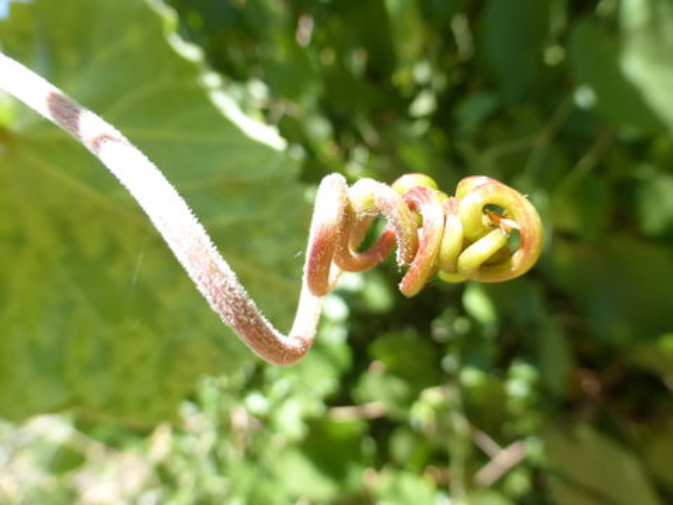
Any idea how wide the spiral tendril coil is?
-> 0.010 m
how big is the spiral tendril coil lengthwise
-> 0.021 m
